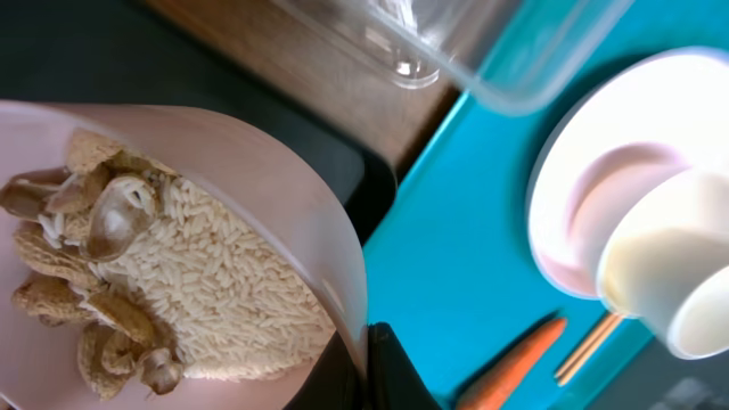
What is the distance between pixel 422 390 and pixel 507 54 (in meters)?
0.222

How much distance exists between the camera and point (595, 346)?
346 mm

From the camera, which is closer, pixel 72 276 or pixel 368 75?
pixel 72 276

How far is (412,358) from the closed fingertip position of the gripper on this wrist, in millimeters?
242

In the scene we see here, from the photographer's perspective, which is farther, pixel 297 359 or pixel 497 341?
pixel 497 341

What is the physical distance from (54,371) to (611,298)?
1.009ft

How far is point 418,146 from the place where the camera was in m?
0.242

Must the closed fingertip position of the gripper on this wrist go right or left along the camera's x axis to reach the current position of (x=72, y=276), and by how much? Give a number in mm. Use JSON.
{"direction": "left", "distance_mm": 94}

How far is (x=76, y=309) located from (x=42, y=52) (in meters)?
0.143

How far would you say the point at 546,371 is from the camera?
13.97 inches

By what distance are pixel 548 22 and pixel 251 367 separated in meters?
0.247

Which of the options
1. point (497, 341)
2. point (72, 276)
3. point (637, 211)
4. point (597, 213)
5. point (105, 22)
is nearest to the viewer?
point (72, 276)

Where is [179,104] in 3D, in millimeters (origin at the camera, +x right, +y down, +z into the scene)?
(-103, -57, 204)

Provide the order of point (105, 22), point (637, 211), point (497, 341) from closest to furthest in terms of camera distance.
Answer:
point (105, 22)
point (637, 211)
point (497, 341)

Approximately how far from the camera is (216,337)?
5.15 inches

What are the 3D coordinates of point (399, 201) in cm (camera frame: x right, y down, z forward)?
(2.3, -0.4, 24.9)

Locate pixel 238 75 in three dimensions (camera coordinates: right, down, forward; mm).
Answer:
(-71, -73, 205)

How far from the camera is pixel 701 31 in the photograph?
24.8 centimetres

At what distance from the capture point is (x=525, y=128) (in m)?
0.250

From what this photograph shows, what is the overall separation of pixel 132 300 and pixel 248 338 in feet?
0.139

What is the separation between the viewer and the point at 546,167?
0.249 m

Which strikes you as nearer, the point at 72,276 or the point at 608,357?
the point at 72,276

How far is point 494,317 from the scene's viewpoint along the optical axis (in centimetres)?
31.3

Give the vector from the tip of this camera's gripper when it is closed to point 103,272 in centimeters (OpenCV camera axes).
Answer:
(-8.7, -1.1, 2.8)

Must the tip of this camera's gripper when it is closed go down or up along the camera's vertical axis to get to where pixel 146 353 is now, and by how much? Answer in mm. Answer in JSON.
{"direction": "down", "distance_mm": 18}

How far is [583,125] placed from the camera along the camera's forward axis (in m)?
0.247
